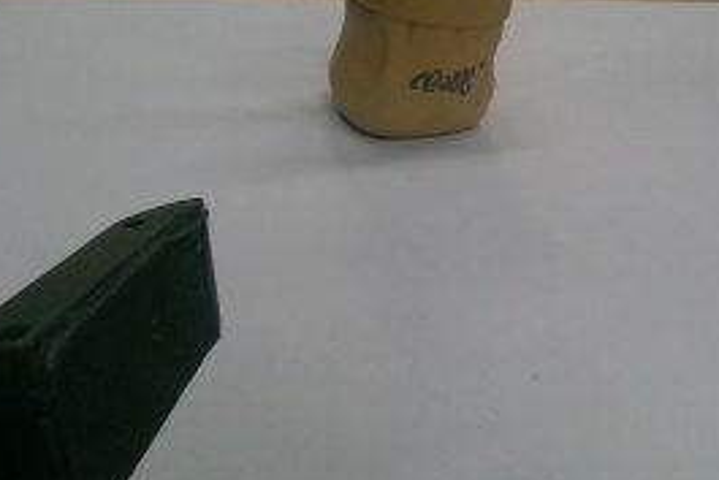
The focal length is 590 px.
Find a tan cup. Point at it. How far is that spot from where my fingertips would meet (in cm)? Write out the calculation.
Where the fingertips would meet: at (497, 221), depth ≈ 11.2 cm
Tan cup: at (411, 66), depth ≈ 26.4 cm
Forward = object depth − fingertip depth = 26.4 − 11.2 = 15.2 cm
Right of the fingertips ≈ -2.5 cm
Down from the fingertips ≈ -6.7 cm
Distance = √(forward² + right² + down²) = √(15.2² + (-2.5)² + (-6.7)²) = 16.8 cm
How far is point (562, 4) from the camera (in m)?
0.523
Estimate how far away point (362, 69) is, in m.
0.270
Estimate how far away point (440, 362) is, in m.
0.188
